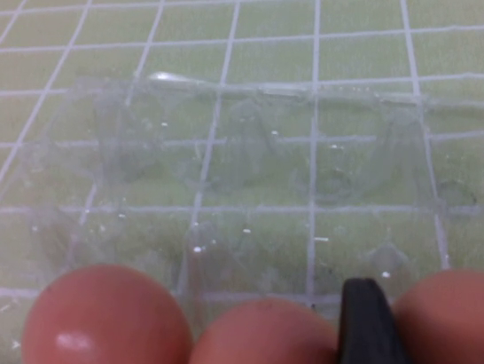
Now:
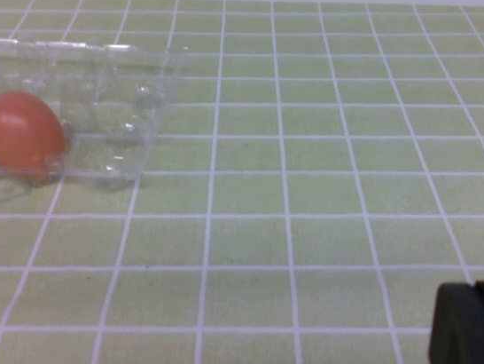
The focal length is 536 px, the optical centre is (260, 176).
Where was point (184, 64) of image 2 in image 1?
out of view
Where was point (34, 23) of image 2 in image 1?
[260, 48]
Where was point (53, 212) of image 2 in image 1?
out of view
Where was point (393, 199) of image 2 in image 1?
out of view
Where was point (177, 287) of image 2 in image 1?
out of view
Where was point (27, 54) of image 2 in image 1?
[271, 114]
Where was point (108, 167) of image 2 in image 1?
out of view
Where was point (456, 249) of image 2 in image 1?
out of view
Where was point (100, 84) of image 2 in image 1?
[429, 182]
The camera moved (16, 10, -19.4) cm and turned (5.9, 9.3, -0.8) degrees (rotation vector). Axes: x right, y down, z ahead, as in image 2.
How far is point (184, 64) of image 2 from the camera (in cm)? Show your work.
In image 1: out of view, so can't triangulate
Depth ≈ 45.7 cm
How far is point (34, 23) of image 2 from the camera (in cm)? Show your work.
In image 1: (260, 48)
Lens distortion: small
Corrected for the turn = (260, 48) rotated by (-5.9, -9.3, 0.8) degrees = (174, 103)
Parallax in x = 174 − 34 = 140 px
Pixels from centre = 174 − 260 = -86 px
Depth = (focal length × move right − pixels from centre × move ahead) / parallax = (536 × 16 − (-86) × (-19.4)) / 140 = (8576 − 1668.4) / 140 = 6907.6 / 140 = 49.3 cm
